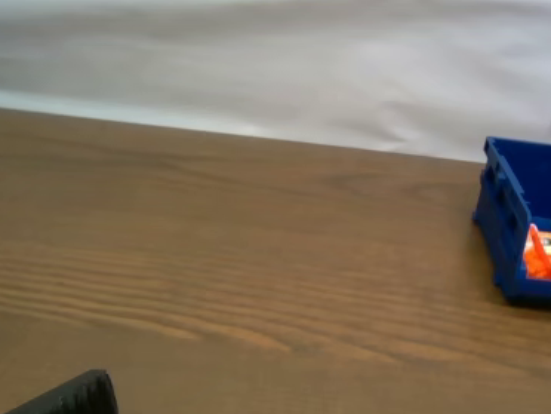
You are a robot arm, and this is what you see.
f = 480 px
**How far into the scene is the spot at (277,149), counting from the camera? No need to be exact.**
60 cm

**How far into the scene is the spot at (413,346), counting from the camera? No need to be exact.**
32 cm

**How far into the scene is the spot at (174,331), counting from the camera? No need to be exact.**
33 cm

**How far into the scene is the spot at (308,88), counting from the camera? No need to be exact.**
57 cm

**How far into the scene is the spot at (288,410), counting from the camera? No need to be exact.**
28 cm

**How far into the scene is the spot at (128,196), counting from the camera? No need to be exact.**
49 cm

